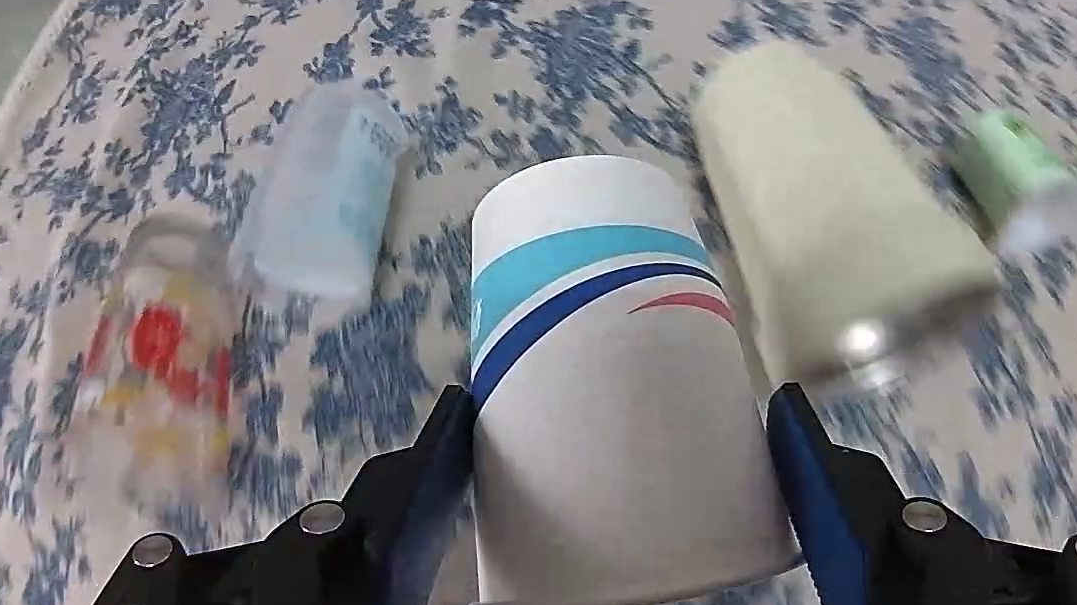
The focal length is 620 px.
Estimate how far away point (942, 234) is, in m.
0.176
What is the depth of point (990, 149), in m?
0.272
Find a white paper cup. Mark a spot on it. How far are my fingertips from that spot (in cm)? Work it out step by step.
Where the fingertips would meet: pixel (624, 401), depth ≈ 13.1 cm
White paper cup: pixel (623, 462), depth ≈ 9.3 cm
Ahead = object depth - fingertip depth = 9.3 - 13.1 = -3.8 cm
Right of the fingertips ≈ 0.0 cm
Down from the fingertips ≈ 0.0 cm
Straight-line distance = √(ahead² + right² + down²) = √((-3.8)² + 0.0² + 0.0²) = 3.8 cm
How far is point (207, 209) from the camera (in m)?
0.248
